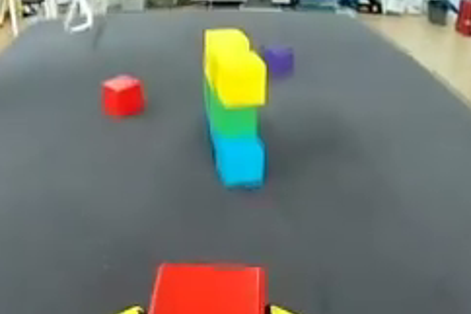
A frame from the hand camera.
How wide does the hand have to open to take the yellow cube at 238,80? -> around 3.8 centimetres
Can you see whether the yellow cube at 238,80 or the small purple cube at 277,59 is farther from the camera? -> the small purple cube
